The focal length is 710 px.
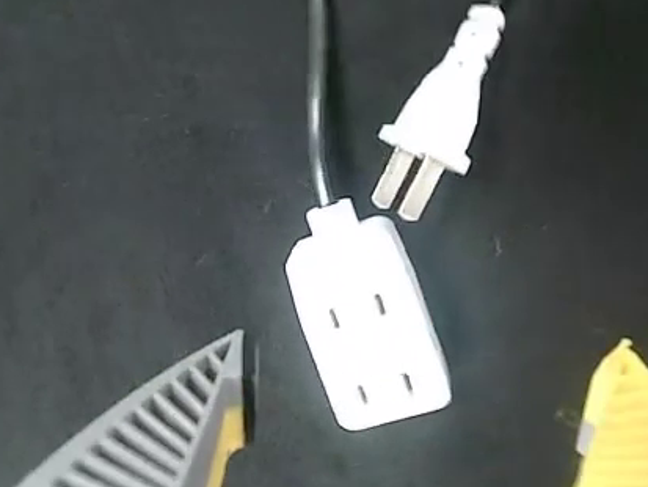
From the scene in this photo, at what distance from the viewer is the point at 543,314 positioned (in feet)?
0.623

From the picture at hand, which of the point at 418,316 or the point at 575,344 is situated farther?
the point at 575,344

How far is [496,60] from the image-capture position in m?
0.178

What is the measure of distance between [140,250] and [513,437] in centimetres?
11.3

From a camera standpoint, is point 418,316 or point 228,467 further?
point 228,467

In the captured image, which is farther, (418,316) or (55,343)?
(55,343)

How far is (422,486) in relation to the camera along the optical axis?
20.2 cm

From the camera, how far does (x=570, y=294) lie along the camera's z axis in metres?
0.189

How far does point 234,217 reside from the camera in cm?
18.9

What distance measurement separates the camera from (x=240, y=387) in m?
0.115

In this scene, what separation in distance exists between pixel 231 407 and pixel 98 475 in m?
0.026

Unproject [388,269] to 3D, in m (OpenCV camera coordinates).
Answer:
(0.015, 0.006, 0.169)

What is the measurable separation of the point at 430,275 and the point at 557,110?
0.052 meters

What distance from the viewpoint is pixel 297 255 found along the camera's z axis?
173 mm

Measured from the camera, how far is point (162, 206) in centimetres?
19.0

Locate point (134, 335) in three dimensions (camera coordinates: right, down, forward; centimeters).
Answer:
(-5.3, 2.6, 19.8)

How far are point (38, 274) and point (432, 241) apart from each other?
0.109 m

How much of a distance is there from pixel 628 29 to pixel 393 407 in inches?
4.22

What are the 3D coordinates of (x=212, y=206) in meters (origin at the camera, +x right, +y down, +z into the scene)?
(-0.030, -0.010, 0.189)

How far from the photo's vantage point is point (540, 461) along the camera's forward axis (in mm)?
198

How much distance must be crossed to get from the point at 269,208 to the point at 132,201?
3.7 cm
